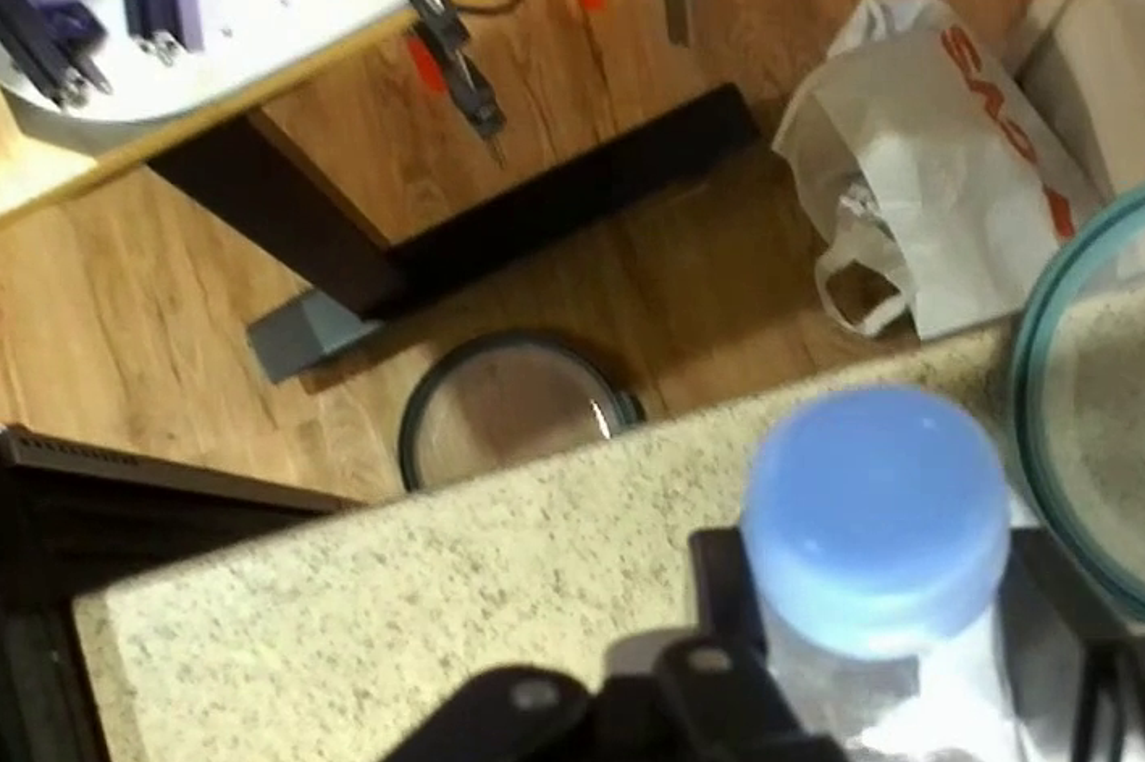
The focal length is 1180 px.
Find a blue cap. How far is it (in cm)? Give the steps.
Pixel: (874, 512)
Edges: (876, 388), (876, 657)
Size in the image = 657 - 388 = 269 px
Real size ≈ 3.4 cm
Distance from the camera = focal length · real size / size in the image = 1180 · 3.4 / 269 = 14.9 cm
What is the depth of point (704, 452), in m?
0.644
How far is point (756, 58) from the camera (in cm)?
157.2
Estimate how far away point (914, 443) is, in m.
0.147
